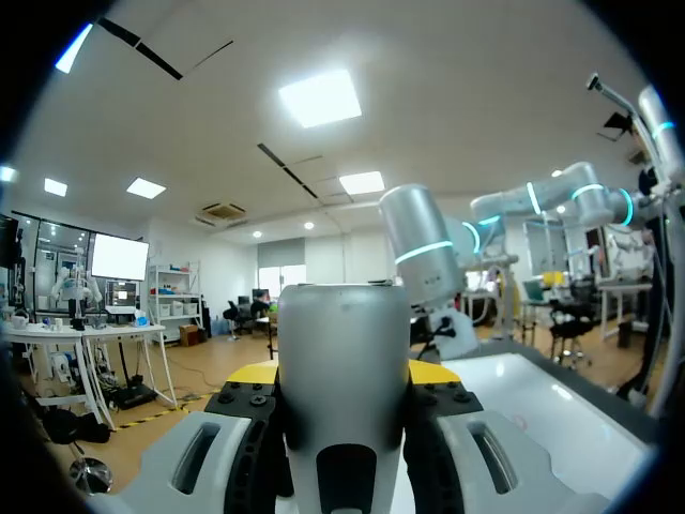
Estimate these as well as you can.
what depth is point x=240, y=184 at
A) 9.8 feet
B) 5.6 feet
A

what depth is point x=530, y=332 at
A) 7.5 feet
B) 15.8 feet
A

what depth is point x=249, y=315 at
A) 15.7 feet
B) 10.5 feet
A

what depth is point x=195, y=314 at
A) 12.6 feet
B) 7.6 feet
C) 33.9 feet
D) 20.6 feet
A

